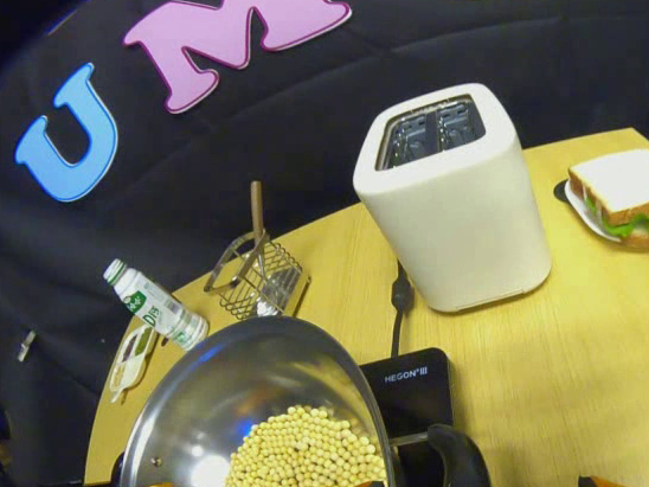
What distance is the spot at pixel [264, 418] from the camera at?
Approx. 28.4 centimeters.

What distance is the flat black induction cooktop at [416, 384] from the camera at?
Approx. 24.2 centimeters.

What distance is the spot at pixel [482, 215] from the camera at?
Approx. 26.1 centimeters.

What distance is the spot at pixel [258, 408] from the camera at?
Approx. 28.8 centimeters.

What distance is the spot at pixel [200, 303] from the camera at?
Approx. 70.3 centimeters.

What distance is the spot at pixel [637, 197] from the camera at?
Approx. 24.5 centimeters.

